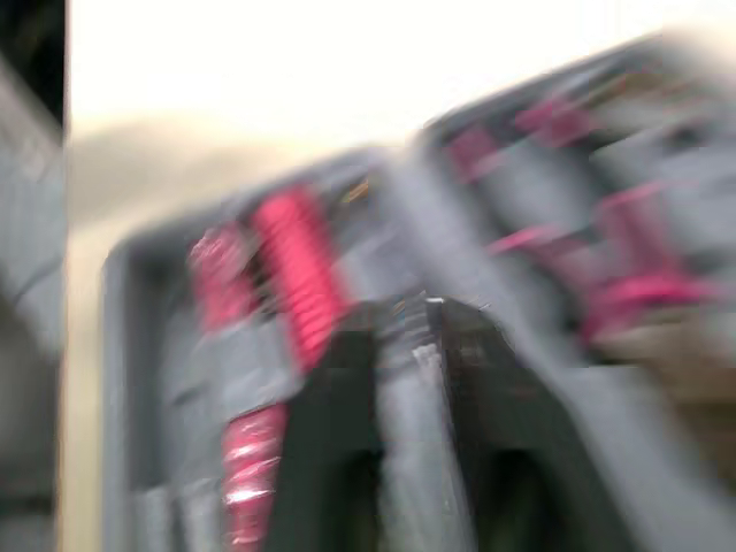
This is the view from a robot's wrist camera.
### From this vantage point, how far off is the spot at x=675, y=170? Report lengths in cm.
The estimated depth of the spot at x=675, y=170 from the camera is 15.4 cm.

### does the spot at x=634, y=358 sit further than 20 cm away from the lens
no

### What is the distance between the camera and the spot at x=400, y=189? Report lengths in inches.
The depth of the spot at x=400, y=189 is 6.6 in.

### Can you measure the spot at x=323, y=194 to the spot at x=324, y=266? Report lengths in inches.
The spot at x=323, y=194 and the spot at x=324, y=266 are 1.4 in apart.

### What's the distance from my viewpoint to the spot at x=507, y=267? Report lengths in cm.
From the lens, the spot at x=507, y=267 is about 14.1 cm away.

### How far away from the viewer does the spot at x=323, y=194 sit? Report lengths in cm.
The spot at x=323, y=194 appears at a camera distance of 17.7 cm.

